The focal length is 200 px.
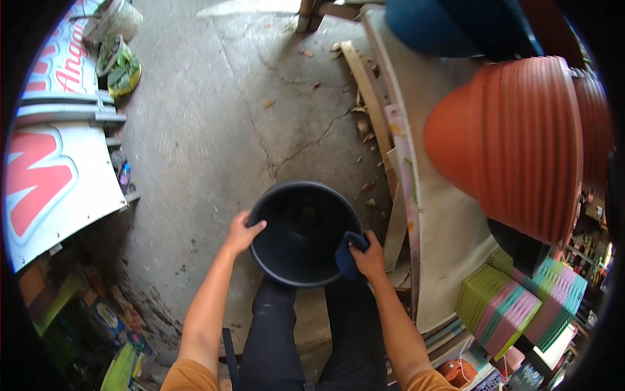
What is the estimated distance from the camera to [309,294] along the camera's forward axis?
102.5 centimetres

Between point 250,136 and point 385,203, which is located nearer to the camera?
point 250,136

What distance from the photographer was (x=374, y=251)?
0.454 m

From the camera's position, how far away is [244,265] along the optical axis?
3.116 ft

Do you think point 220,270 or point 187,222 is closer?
point 220,270

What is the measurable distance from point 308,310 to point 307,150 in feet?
2.888

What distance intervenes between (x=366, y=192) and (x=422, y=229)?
47.7 cm

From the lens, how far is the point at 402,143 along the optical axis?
441 millimetres

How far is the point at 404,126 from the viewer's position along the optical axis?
0.408 m

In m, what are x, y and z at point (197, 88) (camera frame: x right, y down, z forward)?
(-0.523, -0.493, 0.696)

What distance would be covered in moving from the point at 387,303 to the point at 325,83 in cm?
83.3

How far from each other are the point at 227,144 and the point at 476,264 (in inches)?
46.31

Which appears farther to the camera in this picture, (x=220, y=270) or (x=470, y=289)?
(x=470, y=289)

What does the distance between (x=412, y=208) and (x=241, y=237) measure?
443 millimetres

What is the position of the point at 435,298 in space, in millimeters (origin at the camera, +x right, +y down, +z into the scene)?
(465, 384, 591)

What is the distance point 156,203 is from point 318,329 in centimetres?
122.9

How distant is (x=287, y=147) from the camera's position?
2.702 ft

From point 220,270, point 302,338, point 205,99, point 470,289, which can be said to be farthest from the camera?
point 302,338

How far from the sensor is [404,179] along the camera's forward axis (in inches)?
18.82

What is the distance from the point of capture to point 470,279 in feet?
1.902

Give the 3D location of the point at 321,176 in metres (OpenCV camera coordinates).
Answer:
(0.032, -0.090, 0.859)

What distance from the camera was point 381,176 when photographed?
925 millimetres

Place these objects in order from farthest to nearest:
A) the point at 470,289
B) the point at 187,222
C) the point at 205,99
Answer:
the point at 187,222, the point at 205,99, the point at 470,289
